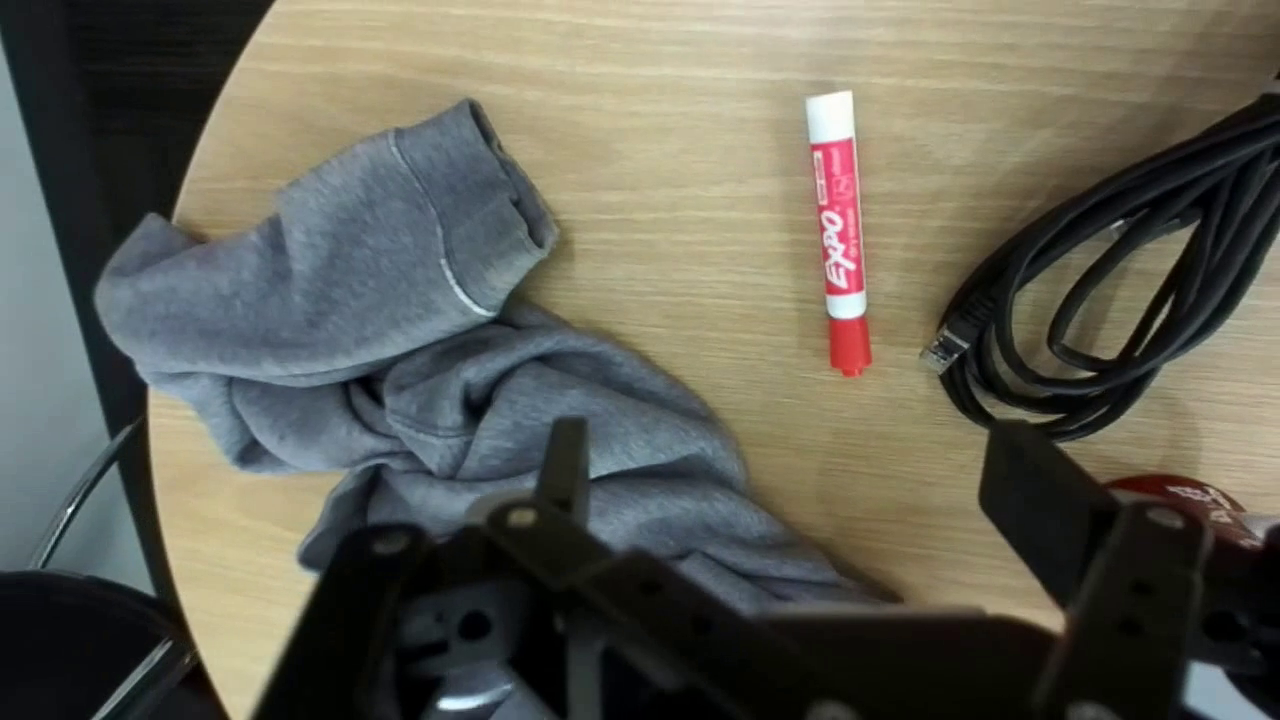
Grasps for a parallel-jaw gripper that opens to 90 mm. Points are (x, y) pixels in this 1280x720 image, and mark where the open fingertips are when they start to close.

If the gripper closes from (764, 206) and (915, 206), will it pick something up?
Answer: Yes

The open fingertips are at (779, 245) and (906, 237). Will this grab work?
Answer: Yes

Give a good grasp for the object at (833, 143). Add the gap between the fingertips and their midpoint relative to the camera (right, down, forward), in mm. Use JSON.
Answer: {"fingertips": [[796, 245], [886, 234]], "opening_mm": 37, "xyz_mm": [83, -52, 314]}

